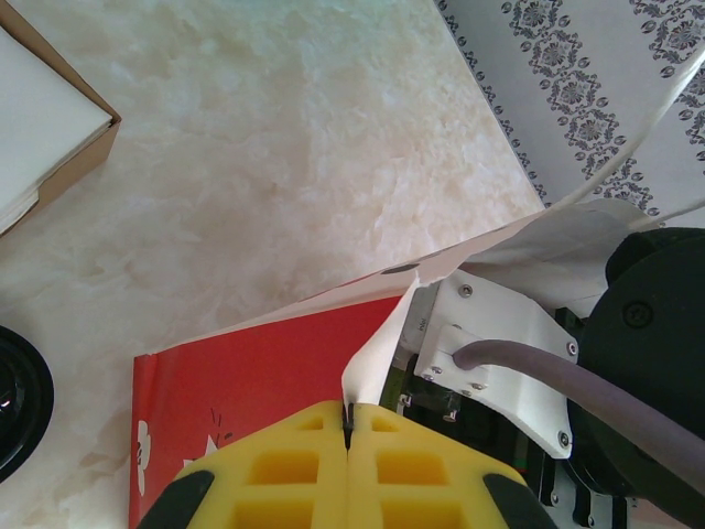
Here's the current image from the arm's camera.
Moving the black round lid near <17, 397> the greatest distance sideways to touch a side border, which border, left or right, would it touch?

right

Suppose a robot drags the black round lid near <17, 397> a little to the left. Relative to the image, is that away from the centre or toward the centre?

away from the centre

